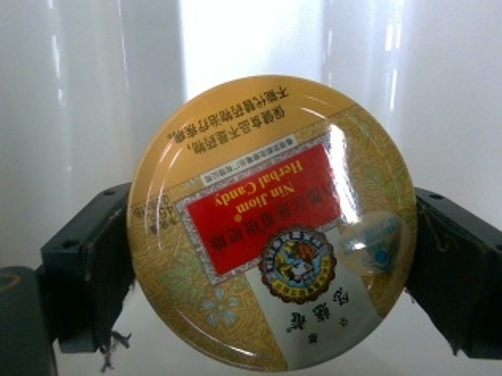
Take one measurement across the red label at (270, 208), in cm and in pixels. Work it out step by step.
Actual size ≈ 3.1 cm
Edge pixels: (203, 240), (332, 180)
Size in the image = √((332 - 203)² + (240 - 180)²) = 142 px
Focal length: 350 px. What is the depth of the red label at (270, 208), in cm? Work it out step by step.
Depth = focal length × actual size / size in the image = 350 × 3.1 / 142 = 7.6 cm
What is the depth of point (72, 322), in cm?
6.9
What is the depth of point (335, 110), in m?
0.074
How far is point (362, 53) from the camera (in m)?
0.192
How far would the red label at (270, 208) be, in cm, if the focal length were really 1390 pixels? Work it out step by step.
Depth = focal length × actual size / size in the image = 1390 × 3.1 / 142 = 30.3 cm
